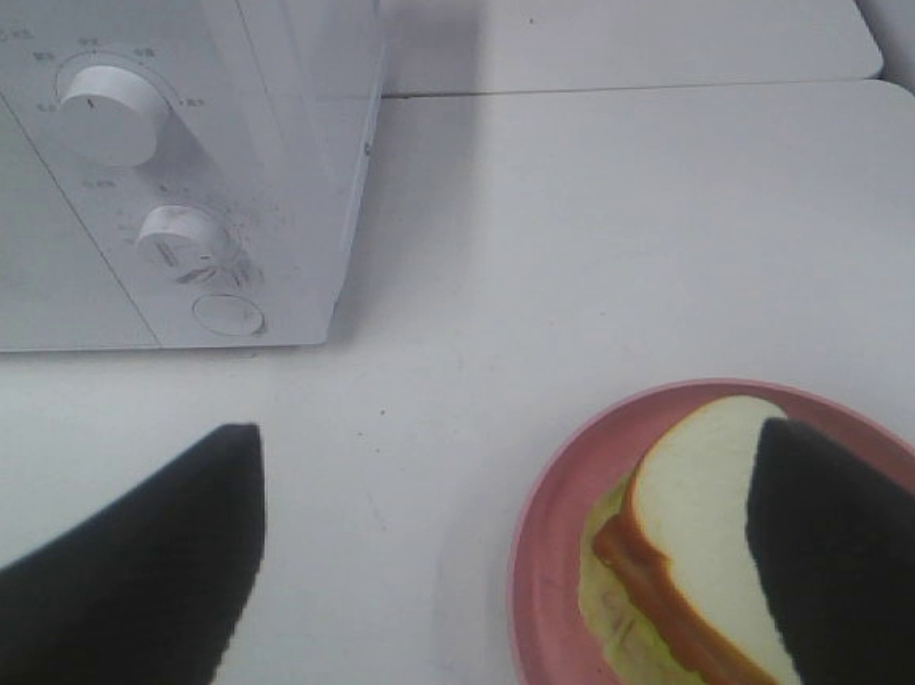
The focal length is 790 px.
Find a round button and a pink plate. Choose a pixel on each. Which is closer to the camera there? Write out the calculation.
Round button: pixel (112, 115), depth ~ 29.9 cm
Pink plate: pixel (555, 649), depth ~ 33.6 cm
Depths: 29.9 < 33.6
Answer: round button
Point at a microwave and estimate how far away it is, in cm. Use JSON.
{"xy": [190, 64], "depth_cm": 30.2}
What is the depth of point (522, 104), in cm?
59.8
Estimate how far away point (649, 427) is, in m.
0.39
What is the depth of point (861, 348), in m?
0.44
